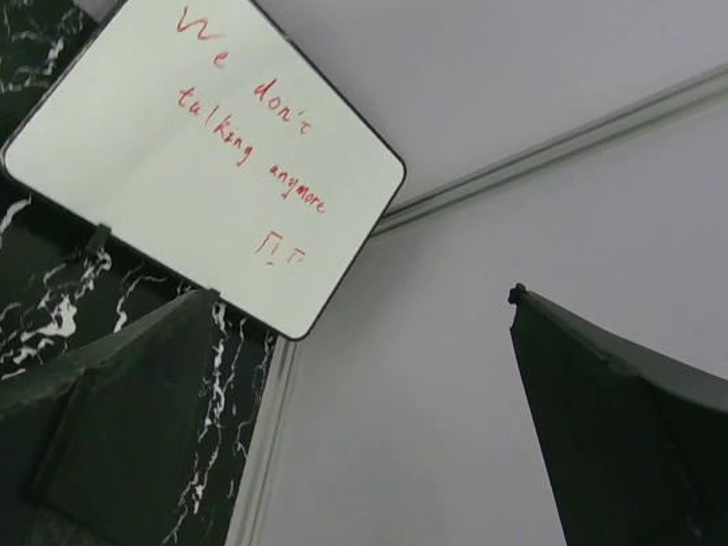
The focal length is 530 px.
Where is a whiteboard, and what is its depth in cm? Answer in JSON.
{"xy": [190, 134], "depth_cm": 56.7}
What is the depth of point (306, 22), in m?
0.625
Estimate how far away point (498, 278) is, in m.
0.645
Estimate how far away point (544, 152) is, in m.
0.700
